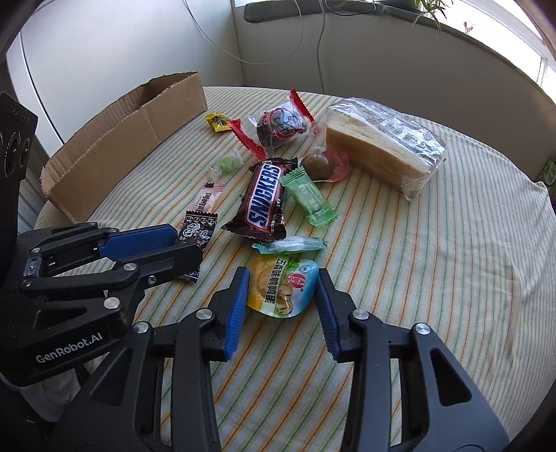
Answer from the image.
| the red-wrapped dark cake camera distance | 18.3 centimetres |
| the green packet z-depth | 15.3 centimetres |
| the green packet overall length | 4.8 centimetres |
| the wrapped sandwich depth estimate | 14.8 centimetres |
